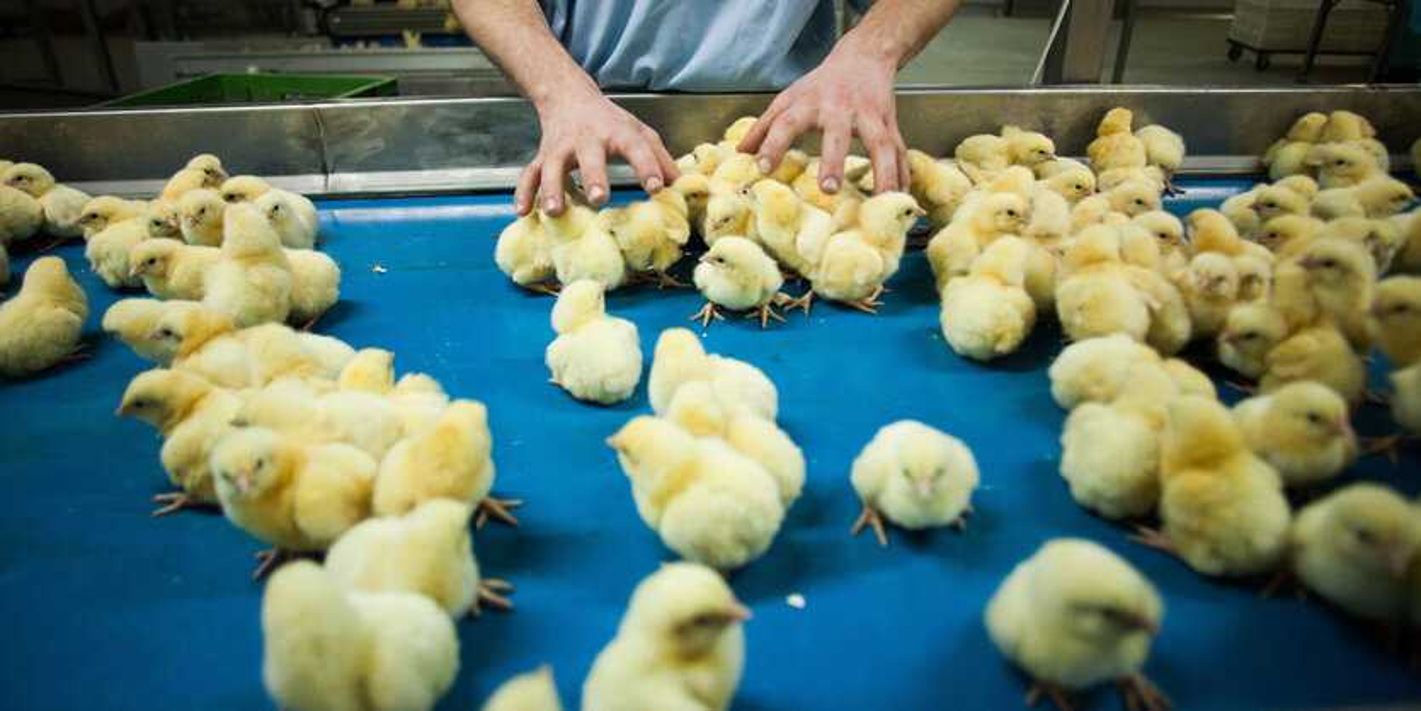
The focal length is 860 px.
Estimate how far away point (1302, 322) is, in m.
0.450
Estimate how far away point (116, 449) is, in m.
0.468
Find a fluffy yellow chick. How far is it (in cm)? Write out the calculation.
Pixel: (417, 558)
Endpoints: (330, 546), (509, 585)
Size in the image = sqrt((509 - 330)**2 + (585 - 546)**2) = 183 px
Real size ~ 7.4 cm
Distance = focal length * real size / size in the image = 860 * 7.4 / 183 = 34.8 cm
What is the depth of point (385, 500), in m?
0.378
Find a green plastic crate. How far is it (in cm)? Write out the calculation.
Pixel: (259, 91)
Endpoints: (99, 104), (395, 84)
Size in the image = sqrt((395 - 99)**2 + (104 - 84)**2) = 297 px
Real size ~ 34.9 cm
Distance = focal length * real size / size in the image = 860 * 34.9 / 297 = 101.1 cm
